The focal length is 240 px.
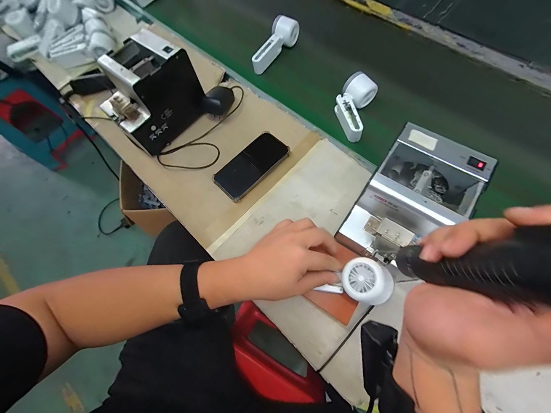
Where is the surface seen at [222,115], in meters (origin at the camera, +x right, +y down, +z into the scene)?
(-0.126, -0.216, 0.558)

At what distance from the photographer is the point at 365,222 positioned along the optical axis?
0.36m

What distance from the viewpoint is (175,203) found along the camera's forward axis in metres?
0.48

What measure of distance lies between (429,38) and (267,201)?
25.11 inches

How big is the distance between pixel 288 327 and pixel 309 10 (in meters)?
0.95

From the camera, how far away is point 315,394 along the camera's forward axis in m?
0.56

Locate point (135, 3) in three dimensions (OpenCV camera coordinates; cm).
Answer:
(-45.9, -67.0, 77.6)

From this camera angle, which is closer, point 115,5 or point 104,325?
point 104,325

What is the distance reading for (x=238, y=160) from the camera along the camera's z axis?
505 mm

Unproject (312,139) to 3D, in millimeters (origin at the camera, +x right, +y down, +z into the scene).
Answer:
(82, -145, 510)

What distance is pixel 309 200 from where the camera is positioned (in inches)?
18.35

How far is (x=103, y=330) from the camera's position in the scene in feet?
0.90

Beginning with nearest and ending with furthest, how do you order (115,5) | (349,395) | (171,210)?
(349,395), (171,210), (115,5)

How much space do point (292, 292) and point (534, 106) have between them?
0.74 m

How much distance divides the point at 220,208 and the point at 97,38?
0.64m

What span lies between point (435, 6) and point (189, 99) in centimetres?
74.4

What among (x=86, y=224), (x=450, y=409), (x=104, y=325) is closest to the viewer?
(x=450, y=409)

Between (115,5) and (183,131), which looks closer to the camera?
(183,131)

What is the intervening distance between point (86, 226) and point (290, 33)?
1.64 metres

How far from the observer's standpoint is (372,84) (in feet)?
1.66

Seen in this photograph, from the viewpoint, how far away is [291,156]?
0.50m

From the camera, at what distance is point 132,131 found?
47.0cm

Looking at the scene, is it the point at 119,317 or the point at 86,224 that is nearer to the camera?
the point at 119,317
